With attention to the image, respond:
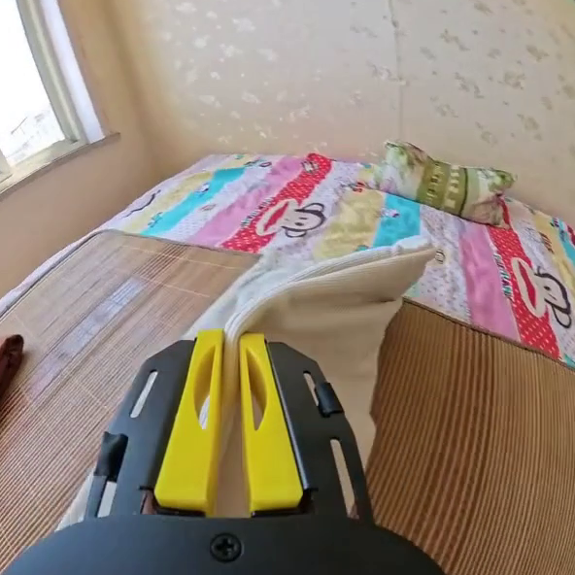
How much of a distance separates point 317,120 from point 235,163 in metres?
0.377

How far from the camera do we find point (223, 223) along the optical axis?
70.1 cm

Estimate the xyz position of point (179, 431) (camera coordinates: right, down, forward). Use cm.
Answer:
(-2.9, 3.9, 6.3)

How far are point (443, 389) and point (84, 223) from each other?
4.812ft

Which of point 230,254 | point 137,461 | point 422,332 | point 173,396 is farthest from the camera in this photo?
point 230,254

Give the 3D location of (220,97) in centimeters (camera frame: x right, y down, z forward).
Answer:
(-24.9, -87.6, 107.5)

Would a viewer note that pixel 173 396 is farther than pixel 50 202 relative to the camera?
No

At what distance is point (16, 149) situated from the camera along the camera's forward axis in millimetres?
812

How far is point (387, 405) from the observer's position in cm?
32.2

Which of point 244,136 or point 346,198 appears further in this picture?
point 244,136

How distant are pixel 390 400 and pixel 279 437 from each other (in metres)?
0.310

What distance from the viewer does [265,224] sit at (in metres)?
0.680

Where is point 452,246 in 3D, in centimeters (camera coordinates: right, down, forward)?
(39.9, -11.0, 61.0)

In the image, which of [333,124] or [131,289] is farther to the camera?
[333,124]

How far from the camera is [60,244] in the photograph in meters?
0.972

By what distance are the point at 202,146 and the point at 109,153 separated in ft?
1.578

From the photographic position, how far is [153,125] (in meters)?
1.267

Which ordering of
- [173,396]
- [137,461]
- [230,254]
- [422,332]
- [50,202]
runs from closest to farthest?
[137,461]
[173,396]
[422,332]
[230,254]
[50,202]

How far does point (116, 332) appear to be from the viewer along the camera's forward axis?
0.425m

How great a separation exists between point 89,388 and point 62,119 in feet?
5.043

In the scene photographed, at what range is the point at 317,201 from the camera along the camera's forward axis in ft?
2.519

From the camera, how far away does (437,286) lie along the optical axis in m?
0.504

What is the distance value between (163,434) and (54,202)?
1382mm
